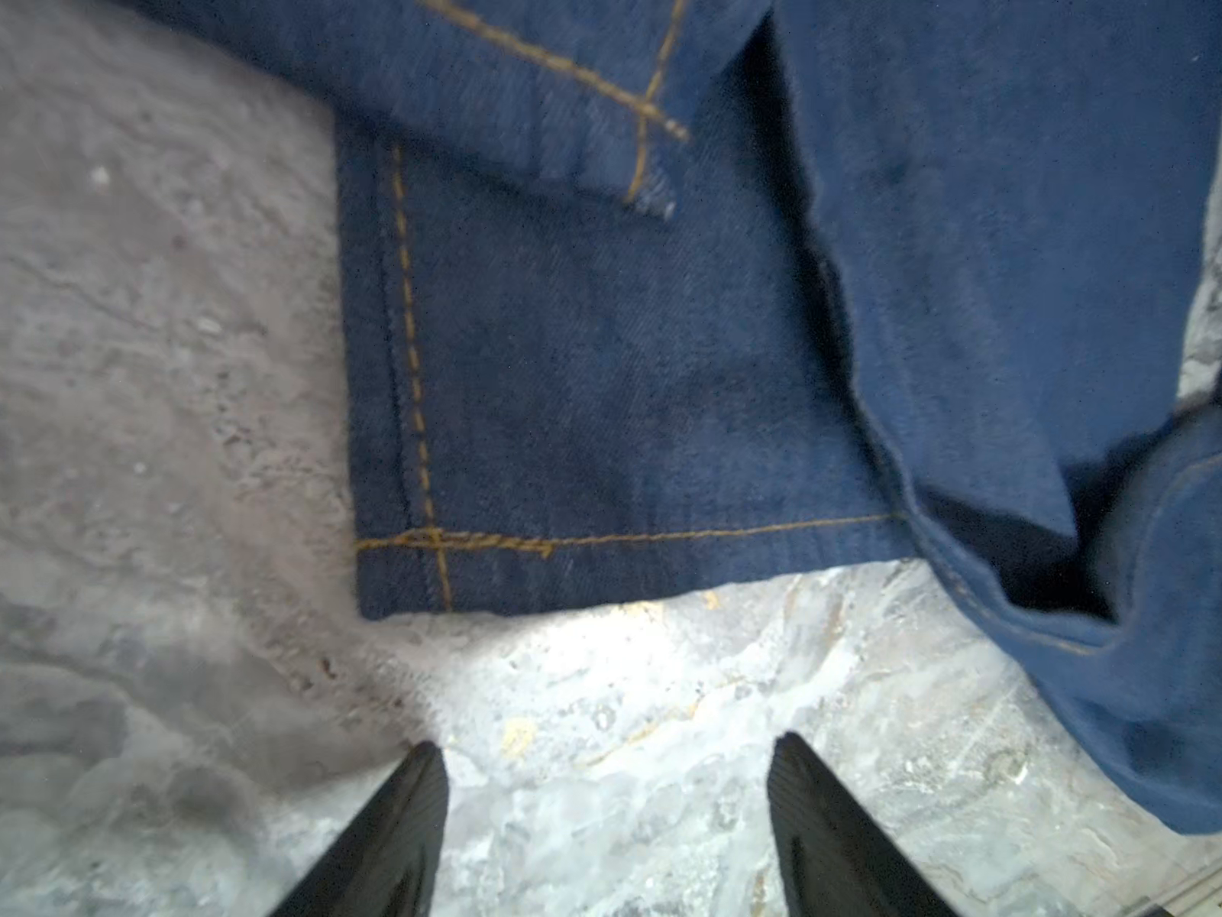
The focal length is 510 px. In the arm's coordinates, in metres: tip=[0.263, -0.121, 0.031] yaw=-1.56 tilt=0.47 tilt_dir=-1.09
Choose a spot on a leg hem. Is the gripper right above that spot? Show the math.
Leg hem: at (603, 571)
Where the gripper would land: (560, 698)
Error right in the image ~ 0.008 m
Error up in the image ~ 0.028 m
Image right, in the arm's axes = (cos(yaw), sin(yaw)) = (cos(-1.56), sin(-1.56)) = (0.011, -1.000)
Image up, in the arm's axes = (-sin(yaw), cos(yaw)) = (1.000, 0.011)
Move = error right * image right + error up * image up = 0.008 * (0.011, -1.000) + 0.028 * (1.000, 0.011) = (0.028, -0.008) m
Goal = tip + move = (0.263, -0.121) + (0.028, -0.008) = (0.291, -0.129) m
Length of the move = sqrt(0.028**2 + (-0.008)**2) = 0.029 m
Lined up (within 0.02 m)? 0.029 >= 0.02, so no
